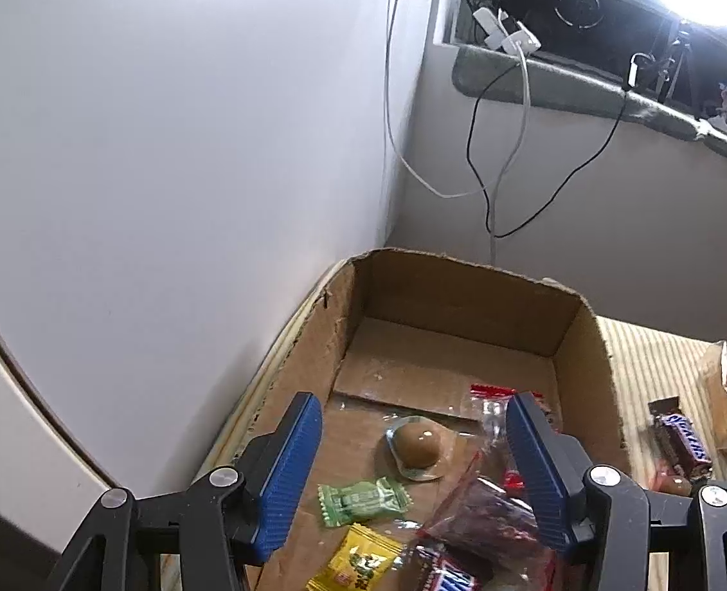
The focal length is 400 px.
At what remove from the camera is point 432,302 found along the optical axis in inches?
11.31

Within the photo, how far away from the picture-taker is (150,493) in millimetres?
161

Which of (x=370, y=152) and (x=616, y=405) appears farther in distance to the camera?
(x=370, y=152)

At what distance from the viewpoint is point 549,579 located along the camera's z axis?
14.6 cm

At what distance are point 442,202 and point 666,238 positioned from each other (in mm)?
416

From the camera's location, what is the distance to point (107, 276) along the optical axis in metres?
0.123

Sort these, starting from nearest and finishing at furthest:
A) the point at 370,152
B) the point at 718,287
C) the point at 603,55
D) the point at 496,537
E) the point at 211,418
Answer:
1. the point at 496,537
2. the point at 211,418
3. the point at 370,152
4. the point at 718,287
5. the point at 603,55

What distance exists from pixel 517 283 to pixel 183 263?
208mm

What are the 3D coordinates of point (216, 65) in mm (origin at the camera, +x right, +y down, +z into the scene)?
(-68, -100, 145)

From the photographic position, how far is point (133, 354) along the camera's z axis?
145 mm

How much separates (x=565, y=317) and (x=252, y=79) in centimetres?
25.1

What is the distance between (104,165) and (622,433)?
0.251 metres

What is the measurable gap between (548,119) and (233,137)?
0.516 meters

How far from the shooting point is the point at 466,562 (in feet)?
0.493

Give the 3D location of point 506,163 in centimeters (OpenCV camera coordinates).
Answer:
(22.3, -21.3, 57.7)

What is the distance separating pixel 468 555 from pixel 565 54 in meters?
1.654

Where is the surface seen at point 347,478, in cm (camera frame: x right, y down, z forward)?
(-1.1, 10.0, 20.2)

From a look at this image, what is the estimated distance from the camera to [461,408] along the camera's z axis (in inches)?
9.42

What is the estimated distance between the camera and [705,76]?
0.798 metres

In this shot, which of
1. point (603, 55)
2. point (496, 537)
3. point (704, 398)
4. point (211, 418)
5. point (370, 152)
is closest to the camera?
point (496, 537)

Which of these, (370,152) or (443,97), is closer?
(370,152)

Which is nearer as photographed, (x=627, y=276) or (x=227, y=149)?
(x=227, y=149)

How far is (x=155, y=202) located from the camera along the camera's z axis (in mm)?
140
